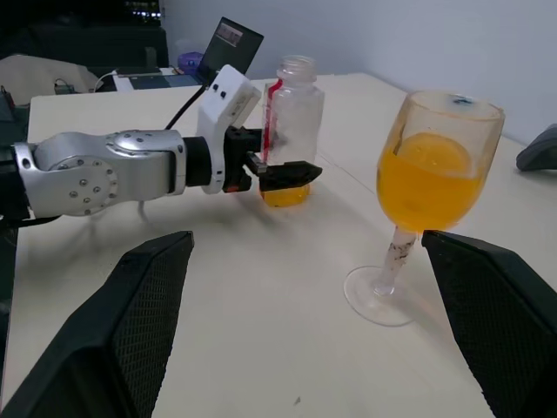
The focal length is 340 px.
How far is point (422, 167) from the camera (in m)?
0.21
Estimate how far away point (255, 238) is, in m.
0.35
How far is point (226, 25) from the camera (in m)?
1.08
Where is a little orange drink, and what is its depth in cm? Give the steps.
Location: (286, 196)
Edge pixels: (264, 201), (309, 193)
Size in the image = √((309 - 264)² + (201 - 193)²) = 46 px
Real size ≈ 5.7 cm
Depth = focal length × real size / size in the image = 340 × 5.7 / 46 = 42.1 cm
